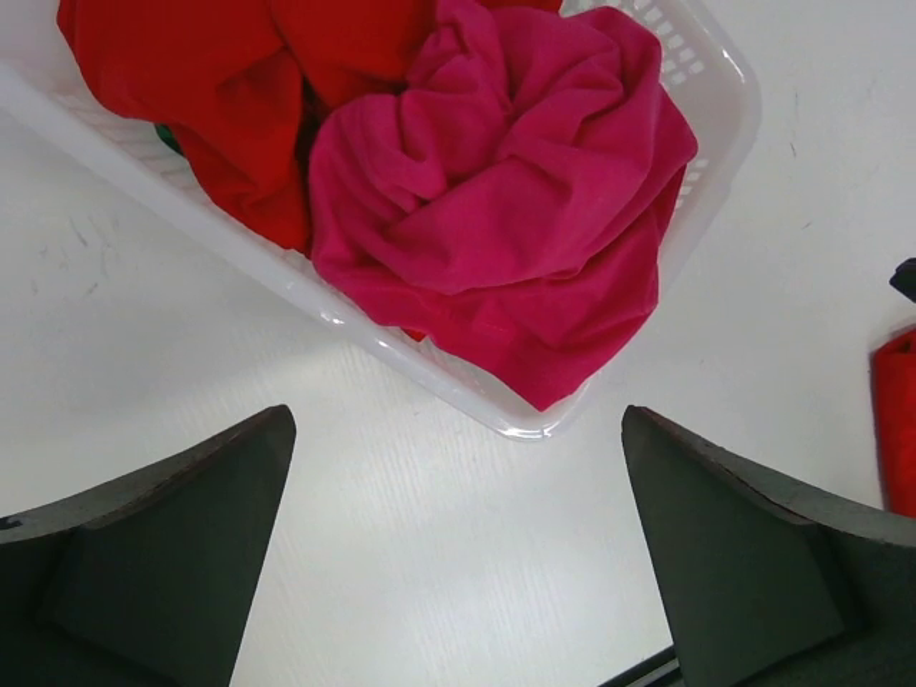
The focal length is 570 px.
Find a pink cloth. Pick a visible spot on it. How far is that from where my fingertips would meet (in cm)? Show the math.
Where the fingertips would meet: at (441, 418), depth ~ 14.9 cm
Pink cloth: at (494, 199), depth ~ 24.7 cm
Forward = object depth - fingertip depth = 24.7 - 14.9 = 9.8 cm
Right of the fingertips ~ 2.2 cm
Down from the fingertips ~ -8.3 cm
Distance = sqrt(forward**2 + right**2 + down**2) = sqrt(9.8**2 + 2.2**2 + (-8.3)**2) = 13.0 cm
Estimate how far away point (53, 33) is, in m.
0.305
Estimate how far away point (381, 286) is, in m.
0.281
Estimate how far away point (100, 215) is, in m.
0.324
